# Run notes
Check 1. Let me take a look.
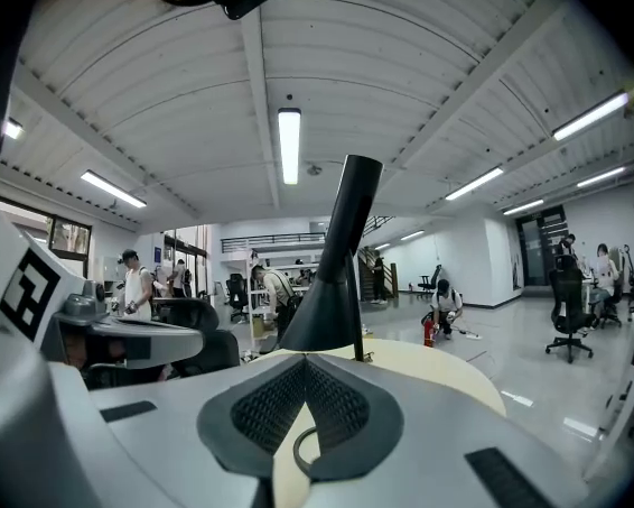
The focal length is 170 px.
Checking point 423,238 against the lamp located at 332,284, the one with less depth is the lamp located at 332,284.
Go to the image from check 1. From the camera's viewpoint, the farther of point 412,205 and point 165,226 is point 412,205.
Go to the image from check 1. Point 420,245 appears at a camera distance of 544 cm.
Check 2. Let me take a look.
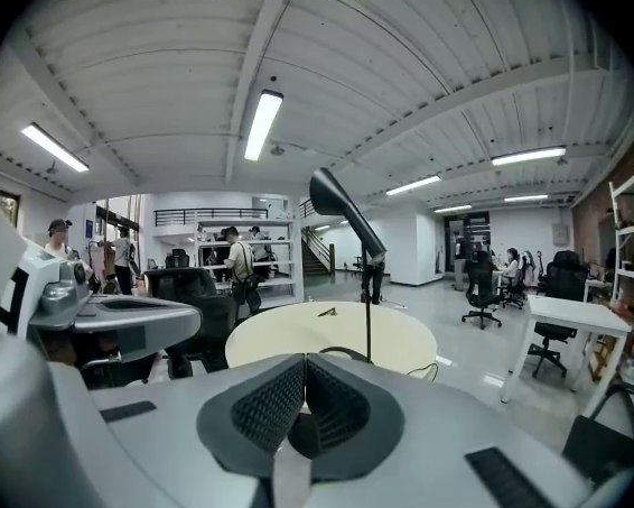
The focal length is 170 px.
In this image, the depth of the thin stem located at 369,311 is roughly 47 cm.
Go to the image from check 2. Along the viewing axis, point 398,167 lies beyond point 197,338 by 260 cm.
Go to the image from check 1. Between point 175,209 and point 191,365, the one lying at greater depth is point 175,209.
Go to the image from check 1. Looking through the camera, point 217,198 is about 319 cm away.
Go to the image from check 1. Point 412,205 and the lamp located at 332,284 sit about 499 cm from each other.
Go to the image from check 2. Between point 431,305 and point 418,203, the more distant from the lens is point 418,203.
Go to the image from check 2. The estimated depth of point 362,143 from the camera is 258 cm.
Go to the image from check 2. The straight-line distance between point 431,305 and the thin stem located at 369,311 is 375 cm.
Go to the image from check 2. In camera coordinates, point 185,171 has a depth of 271 cm.
